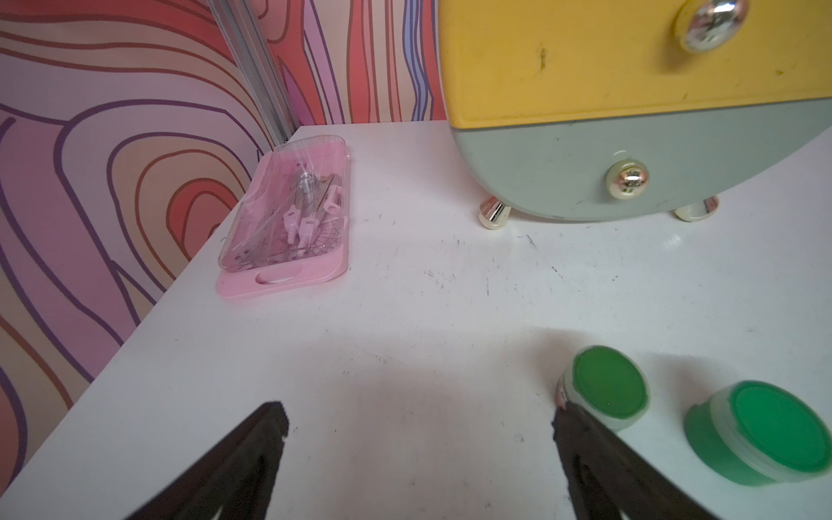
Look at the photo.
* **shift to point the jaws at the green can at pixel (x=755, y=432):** 5in right, then 1in down
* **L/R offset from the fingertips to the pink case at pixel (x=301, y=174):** 5in left
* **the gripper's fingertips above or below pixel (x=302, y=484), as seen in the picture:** above
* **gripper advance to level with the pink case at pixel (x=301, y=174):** 11in
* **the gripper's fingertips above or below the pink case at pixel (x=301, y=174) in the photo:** below
